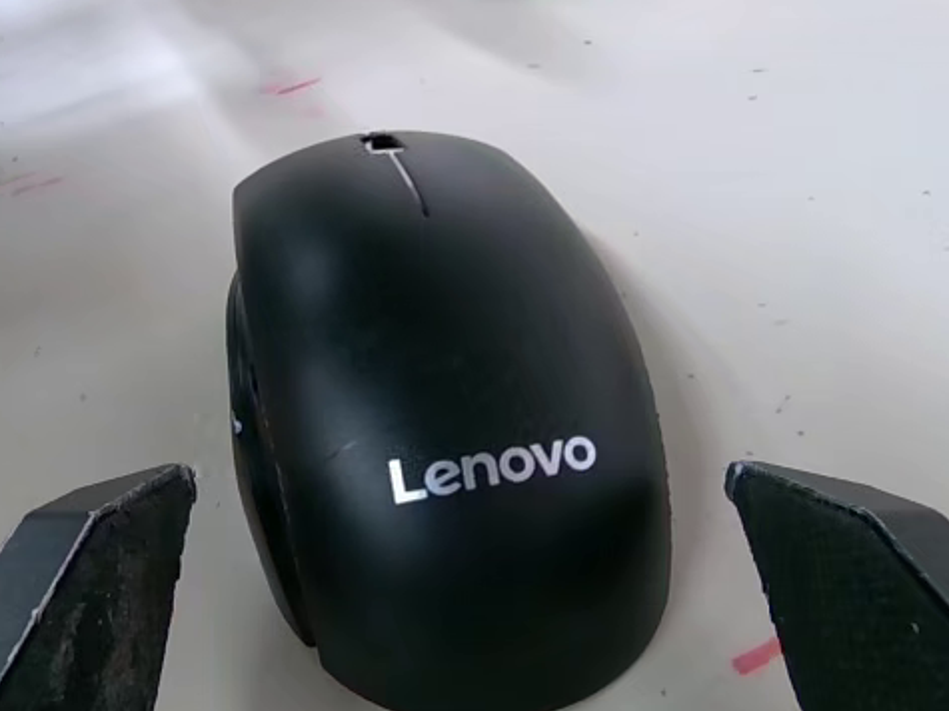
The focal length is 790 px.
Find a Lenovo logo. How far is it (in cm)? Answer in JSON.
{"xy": [476, 470], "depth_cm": 10.2}
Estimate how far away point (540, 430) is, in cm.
10.5
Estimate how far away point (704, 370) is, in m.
0.14
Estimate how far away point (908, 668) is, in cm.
6.7
